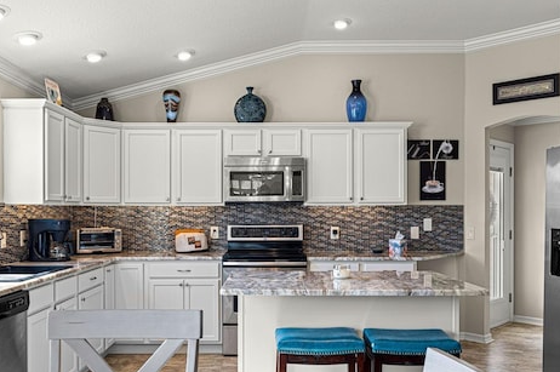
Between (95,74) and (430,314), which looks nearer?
(430,314)

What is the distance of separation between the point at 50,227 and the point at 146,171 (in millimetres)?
1098

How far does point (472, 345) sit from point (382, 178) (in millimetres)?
1854

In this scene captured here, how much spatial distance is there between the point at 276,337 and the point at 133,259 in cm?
249

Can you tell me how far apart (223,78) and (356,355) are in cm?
370

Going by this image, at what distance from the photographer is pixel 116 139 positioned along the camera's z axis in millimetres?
5138

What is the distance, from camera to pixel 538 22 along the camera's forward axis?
4859mm

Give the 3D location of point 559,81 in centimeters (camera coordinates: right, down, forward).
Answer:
(250, -93, 480)

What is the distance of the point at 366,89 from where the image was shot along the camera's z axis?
548cm

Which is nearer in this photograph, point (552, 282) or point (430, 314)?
point (430, 314)

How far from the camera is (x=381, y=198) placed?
5164 mm

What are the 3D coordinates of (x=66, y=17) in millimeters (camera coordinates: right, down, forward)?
(-1466, -1152, 3577)

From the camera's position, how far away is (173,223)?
5.43 meters

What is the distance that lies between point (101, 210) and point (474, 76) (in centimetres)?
407

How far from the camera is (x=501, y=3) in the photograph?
4.44 meters

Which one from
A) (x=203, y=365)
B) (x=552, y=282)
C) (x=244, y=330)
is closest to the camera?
(x=244, y=330)

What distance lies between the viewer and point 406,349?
8.21ft

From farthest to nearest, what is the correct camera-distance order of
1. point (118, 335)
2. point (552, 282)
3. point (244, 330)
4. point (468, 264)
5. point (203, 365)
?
point (468, 264) → point (203, 365) → point (552, 282) → point (244, 330) → point (118, 335)

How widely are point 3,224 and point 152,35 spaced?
1936 mm

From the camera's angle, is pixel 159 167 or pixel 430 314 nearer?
pixel 430 314

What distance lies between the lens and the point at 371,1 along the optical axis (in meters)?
4.36

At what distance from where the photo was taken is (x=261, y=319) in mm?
2879

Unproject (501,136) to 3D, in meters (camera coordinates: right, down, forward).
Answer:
(2.56, -0.57, 6.18)
